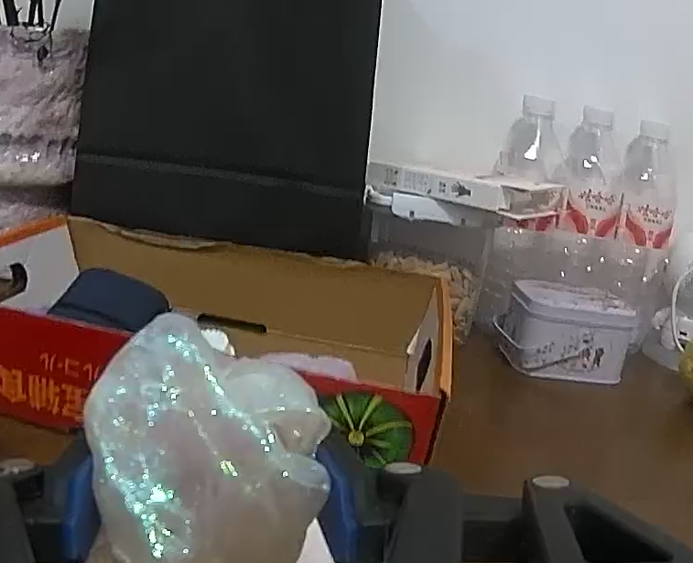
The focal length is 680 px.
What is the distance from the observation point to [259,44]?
52.5 cm

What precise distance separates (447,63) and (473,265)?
0.661 feet

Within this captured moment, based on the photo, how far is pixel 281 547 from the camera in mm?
109

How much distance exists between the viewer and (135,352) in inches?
4.63

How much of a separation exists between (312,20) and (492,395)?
0.32 meters

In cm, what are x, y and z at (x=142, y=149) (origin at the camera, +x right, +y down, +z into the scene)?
(-17.1, -11.3, 55.2)

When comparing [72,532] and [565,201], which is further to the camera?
[565,201]

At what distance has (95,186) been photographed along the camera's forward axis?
0.56 m

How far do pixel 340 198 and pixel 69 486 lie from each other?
46.0cm

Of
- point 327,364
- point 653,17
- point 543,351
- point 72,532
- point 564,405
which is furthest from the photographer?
point 653,17

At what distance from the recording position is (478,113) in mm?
638

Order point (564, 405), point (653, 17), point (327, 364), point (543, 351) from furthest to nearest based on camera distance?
point (653, 17), point (543, 351), point (564, 405), point (327, 364)

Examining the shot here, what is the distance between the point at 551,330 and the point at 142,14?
1.407 ft

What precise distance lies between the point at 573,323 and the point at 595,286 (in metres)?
0.10

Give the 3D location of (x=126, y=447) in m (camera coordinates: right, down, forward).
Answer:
(-0.036, 0.028, 0.106)

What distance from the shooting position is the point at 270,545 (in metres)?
0.11

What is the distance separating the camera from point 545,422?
0.47 m

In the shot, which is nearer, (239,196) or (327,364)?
(327,364)

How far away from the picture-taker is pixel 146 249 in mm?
553

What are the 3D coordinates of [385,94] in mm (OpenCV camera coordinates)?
(42, -178, 639)

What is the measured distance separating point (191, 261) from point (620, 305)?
36.9cm

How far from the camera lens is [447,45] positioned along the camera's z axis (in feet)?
2.04

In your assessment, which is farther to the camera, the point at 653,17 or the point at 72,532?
the point at 653,17
